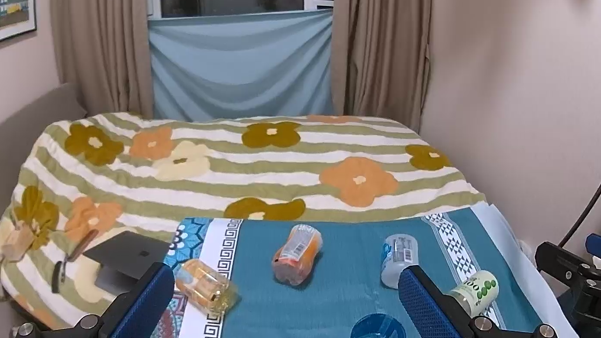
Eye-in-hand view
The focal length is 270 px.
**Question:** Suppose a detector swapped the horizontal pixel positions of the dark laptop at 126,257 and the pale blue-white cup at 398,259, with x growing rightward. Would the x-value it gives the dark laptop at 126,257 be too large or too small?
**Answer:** too large

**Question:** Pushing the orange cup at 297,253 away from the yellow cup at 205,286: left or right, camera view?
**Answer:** right

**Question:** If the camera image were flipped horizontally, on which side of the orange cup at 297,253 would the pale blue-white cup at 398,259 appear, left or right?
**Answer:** left

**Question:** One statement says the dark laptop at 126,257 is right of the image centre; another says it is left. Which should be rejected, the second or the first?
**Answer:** the first

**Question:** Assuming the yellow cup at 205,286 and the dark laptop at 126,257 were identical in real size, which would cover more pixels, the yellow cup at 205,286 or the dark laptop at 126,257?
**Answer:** the yellow cup

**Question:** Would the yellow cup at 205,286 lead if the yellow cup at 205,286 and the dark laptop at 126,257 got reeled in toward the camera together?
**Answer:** yes

